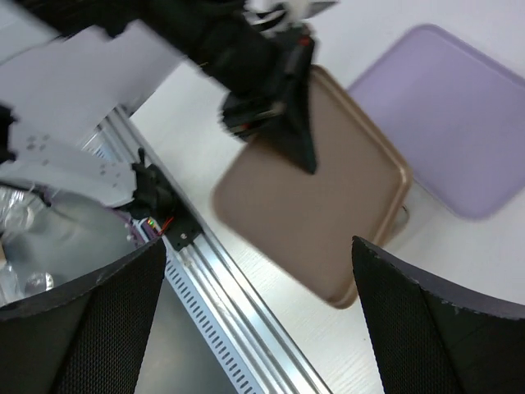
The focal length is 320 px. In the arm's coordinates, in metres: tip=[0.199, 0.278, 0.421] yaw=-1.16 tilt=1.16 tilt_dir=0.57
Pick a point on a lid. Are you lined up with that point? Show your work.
Lid: pixel (301, 217)
Spot straight below the gripper: (325, 265)
Error right in the image ≈ -0.016 m
Error up in the image ≈ 0.045 m
Image right, in the arm's axes = (cos(yaw), sin(yaw)) = (cos(-1.16), sin(-1.16)) = (0.399, -0.917)
Image up, in the arm's axes = (-sin(yaw), cos(yaw)) = (0.917, 0.399)
Move = error right × image right + error up × image up = -0.016 × (0.399, -0.917) + 0.045 × (0.917, 0.399) = (0.035, 0.033) m
New position = tip + move = (0.199, 0.278) + (0.035, 0.033) = (0.234, 0.311) m
Length of the move = √(0.035² + 0.033²) = 0.048 m
Lined up (within 0.02 m)? 0.048 ≥ 0.02, so no
